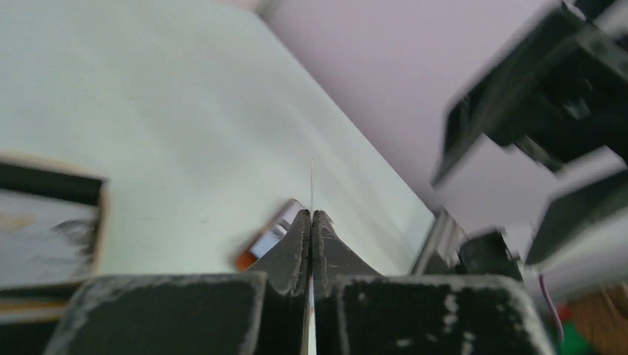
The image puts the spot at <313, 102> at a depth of 73.1 cm.
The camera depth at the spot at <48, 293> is 21.8 cm.
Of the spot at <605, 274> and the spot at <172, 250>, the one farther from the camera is the spot at <605, 274>.
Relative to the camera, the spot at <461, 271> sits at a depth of 50.5 cm.
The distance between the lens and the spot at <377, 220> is 58.5 cm.
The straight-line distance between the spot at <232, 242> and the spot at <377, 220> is 30.5 cm.
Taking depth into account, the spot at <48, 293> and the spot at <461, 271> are 51.1 cm apart.
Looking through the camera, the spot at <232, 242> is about 36.2 cm away.
